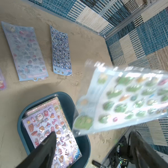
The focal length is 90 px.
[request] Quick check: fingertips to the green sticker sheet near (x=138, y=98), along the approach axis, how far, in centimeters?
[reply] To be level with the green sticker sheet near (x=138, y=98), the gripper must still advance 4.7 cm.
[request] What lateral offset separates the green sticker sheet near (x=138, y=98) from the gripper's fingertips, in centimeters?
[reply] Compared with the fingertips, the green sticker sheet near (x=138, y=98) sits off to the side by 6.4 cm to the right.
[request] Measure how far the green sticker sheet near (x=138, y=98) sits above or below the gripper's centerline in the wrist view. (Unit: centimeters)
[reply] The vertical component of the green sticker sheet near (x=138, y=98)'s offset from the gripper axis, in the wrist image, is 0.7 cm up.
